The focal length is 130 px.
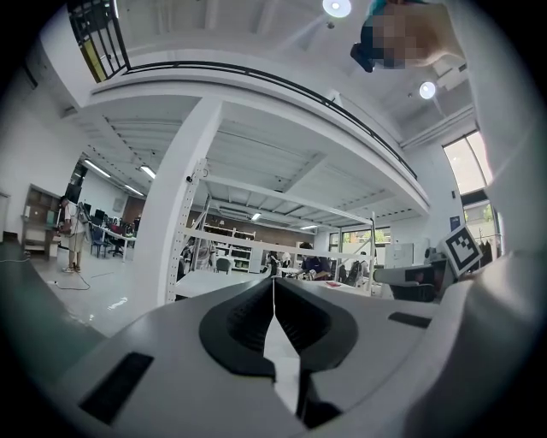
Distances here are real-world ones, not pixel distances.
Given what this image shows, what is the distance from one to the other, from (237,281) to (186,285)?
19.86 inches

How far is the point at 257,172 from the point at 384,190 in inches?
117.10

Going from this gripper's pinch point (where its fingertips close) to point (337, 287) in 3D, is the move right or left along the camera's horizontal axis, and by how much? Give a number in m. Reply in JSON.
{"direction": "right", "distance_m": 0.738}

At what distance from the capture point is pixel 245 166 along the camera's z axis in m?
2.482

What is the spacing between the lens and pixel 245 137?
5.649ft

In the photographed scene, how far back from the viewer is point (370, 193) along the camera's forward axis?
269.6 cm

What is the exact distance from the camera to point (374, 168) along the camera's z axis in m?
1.486

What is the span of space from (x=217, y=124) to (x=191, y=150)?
52.2 cm

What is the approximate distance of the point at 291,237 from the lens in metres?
5.094

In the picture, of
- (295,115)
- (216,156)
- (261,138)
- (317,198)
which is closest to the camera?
(295,115)

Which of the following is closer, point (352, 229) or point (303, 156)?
point (303, 156)

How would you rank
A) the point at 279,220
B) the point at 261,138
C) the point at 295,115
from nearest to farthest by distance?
the point at 295,115 → the point at 261,138 → the point at 279,220

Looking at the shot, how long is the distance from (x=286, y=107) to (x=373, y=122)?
3.747 meters

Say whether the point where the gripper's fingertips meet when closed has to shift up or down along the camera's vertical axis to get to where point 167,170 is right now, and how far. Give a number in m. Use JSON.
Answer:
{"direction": "up", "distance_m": 0.369}

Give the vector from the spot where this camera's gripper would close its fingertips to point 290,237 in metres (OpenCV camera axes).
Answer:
(0.685, 0.770, 4.996)

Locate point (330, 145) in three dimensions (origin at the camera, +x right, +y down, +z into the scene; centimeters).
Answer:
(67.2, -84.2, 132.5)

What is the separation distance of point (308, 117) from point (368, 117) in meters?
3.408

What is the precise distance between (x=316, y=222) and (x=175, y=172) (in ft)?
5.592

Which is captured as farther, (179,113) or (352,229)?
(352,229)

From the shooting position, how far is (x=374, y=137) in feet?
6.974

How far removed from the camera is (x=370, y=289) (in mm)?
1204

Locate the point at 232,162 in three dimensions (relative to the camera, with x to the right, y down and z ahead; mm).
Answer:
(-801, -1078, 2365)

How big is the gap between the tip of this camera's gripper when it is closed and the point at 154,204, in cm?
95.0

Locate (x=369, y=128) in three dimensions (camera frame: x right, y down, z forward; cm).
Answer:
(206.4, -188.4, 205.0)

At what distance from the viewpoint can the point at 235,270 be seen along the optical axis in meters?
5.331

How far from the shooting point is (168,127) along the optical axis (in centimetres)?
145.4
